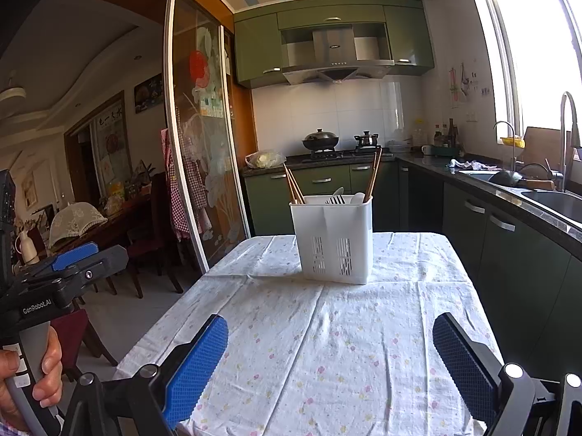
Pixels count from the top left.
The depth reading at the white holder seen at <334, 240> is 45.4 centimeters.
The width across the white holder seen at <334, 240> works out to 14.4 centimeters.
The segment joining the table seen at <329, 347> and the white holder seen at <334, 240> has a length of 19.1 centimeters.
